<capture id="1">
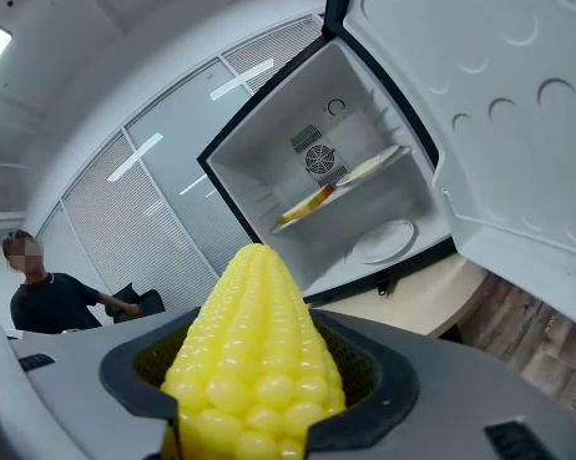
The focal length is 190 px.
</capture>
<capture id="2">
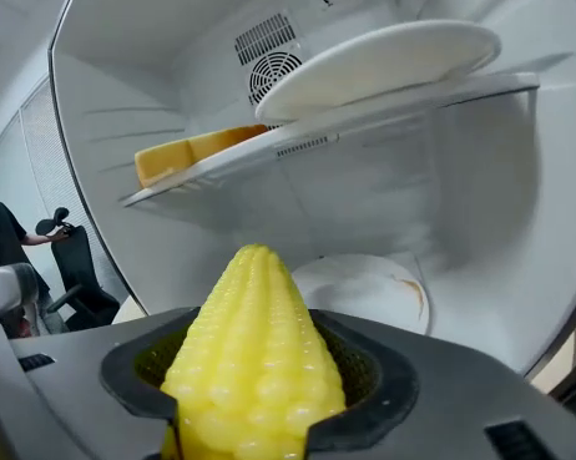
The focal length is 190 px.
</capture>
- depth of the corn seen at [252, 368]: 0.065 meters
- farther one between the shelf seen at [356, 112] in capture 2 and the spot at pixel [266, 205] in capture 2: the spot at pixel [266, 205] in capture 2
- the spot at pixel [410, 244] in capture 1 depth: 0.358 meters
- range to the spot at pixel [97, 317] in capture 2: 0.731 meters
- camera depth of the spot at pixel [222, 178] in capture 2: 0.311 meters
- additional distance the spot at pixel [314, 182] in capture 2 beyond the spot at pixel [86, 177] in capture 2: 0.131 meters
